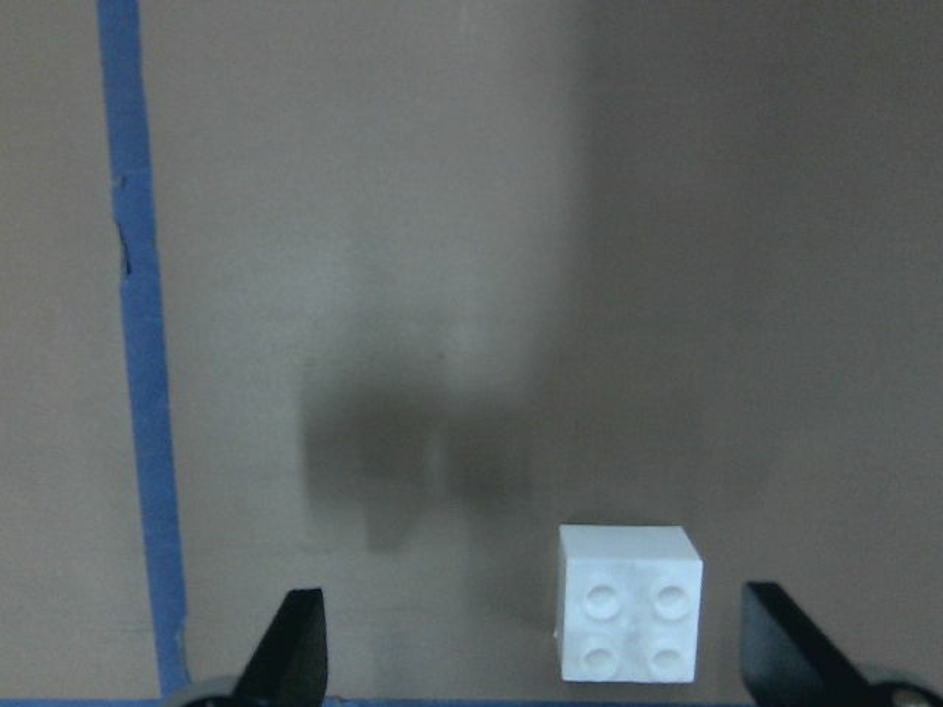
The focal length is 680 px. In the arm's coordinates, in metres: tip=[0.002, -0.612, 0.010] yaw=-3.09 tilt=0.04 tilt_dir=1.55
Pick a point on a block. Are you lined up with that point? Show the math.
Block: pixel (629, 623)
Going straight down, the gripper lands at: (523, 561)
Gap right in the picture ≈ 0.023 m
Gap up in the picture ≈ -0.005 m
Picture right, in the arm's axes = (cos(yaw), sin(yaw)) = (cos(-3.09), sin(-3.09)) = (-0.999, -0.052)
Picture up, in the arm's axes = (-sin(yaw), cos(yaw)) = (0.052, -0.999)
Move = gap right × picture right + gap up × picture up = 0.023 × (-0.999, -0.052) + (-0.005) × (0.052, -0.999) = (-0.023, 0.004) m
New position = tip + move = (0.002, -0.612) + (-0.023, 0.004) = (-0.021, -0.608) m
Length of the move = √((-0.023)² + 0.004²) = 0.023 m
Lined up (within 0.02 m)? 0.023 ≥ 0.02, so no
